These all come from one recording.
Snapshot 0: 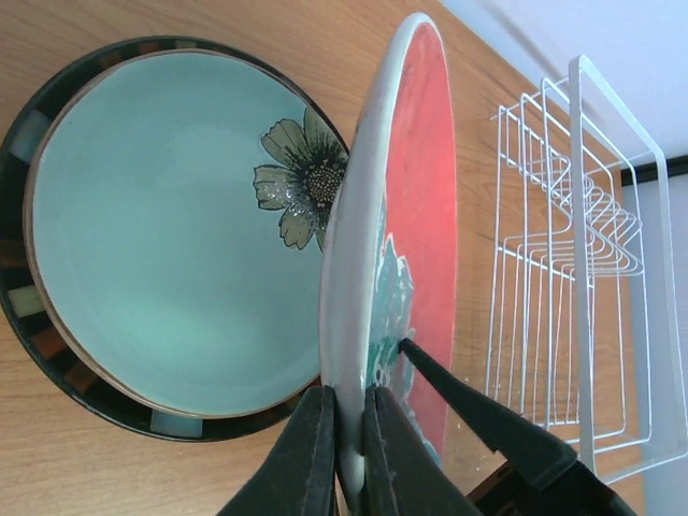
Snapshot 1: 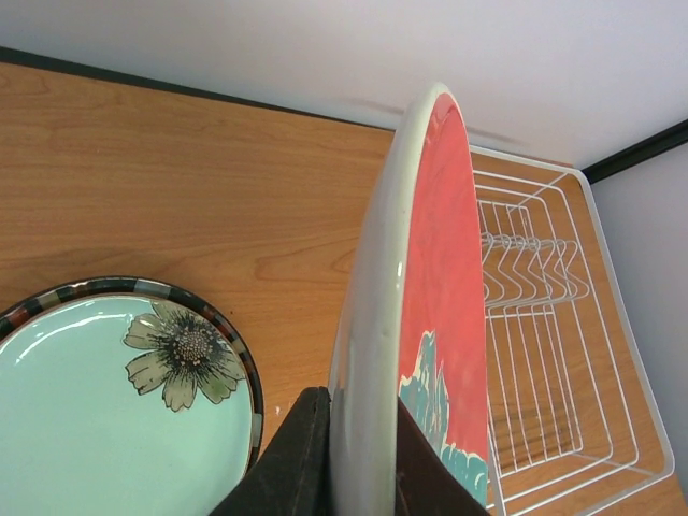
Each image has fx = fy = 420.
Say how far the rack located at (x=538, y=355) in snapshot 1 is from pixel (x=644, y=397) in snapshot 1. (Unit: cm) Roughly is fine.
28 centimeters.
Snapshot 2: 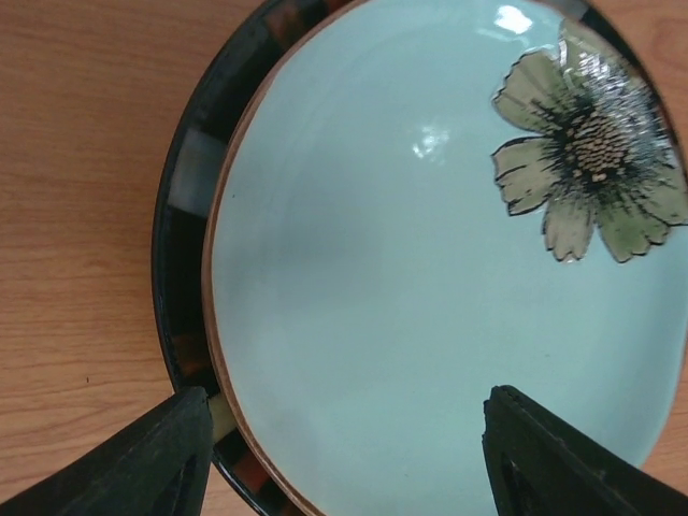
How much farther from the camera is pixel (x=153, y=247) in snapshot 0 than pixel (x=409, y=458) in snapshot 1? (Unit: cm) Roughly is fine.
15 centimeters.
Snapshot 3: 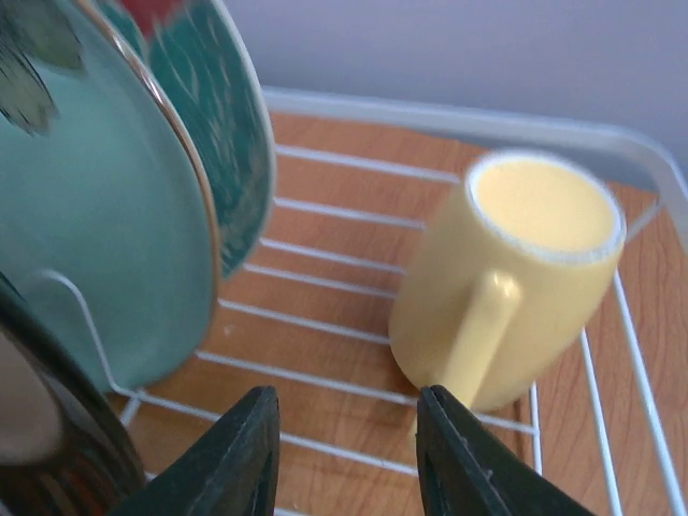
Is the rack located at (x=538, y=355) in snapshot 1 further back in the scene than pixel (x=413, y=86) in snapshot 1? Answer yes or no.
Yes.
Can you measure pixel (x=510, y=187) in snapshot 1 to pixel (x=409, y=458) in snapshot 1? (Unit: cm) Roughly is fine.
71 centimeters.
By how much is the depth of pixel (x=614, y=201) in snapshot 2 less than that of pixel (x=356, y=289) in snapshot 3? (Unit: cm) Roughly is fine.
9 centimeters.
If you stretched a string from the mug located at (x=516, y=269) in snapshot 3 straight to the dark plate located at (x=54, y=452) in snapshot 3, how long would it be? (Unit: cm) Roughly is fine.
16 centimeters.
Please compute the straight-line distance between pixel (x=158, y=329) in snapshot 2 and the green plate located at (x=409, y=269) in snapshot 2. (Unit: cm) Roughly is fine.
9 centimeters.
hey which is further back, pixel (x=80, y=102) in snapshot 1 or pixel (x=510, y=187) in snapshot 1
Pixel (x=510, y=187) in snapshot 1.
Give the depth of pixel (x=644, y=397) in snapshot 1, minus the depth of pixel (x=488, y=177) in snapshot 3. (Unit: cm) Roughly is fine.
56 centimeters.
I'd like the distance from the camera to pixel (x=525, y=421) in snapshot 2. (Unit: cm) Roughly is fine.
7 centimeters.
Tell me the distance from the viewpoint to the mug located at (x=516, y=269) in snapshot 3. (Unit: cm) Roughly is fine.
14 centimeters.
